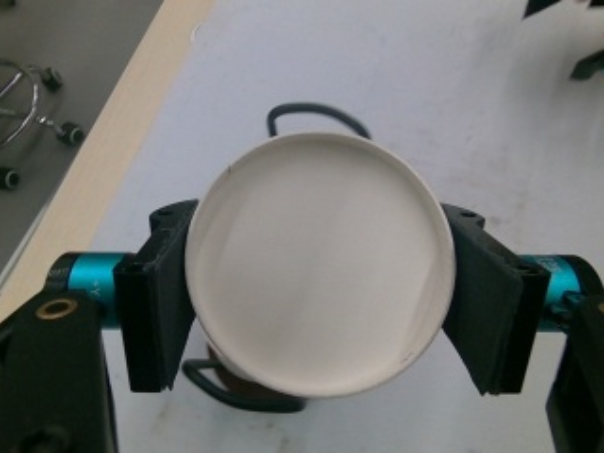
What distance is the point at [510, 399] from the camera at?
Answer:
31.7 centimeters
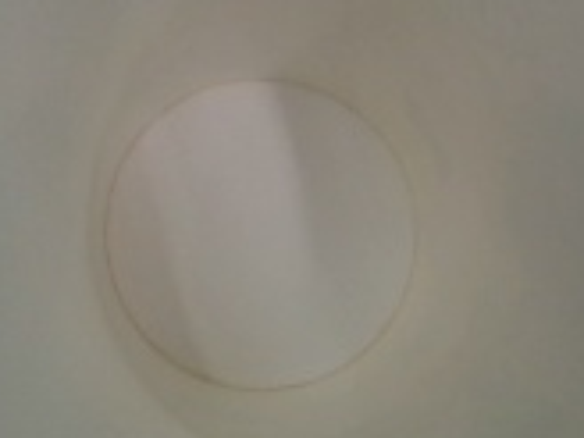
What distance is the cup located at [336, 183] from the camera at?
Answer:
12.0 centimeters
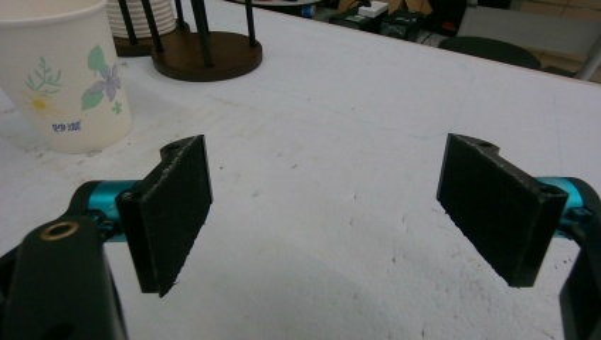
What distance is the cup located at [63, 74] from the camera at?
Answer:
15.9 centimeters
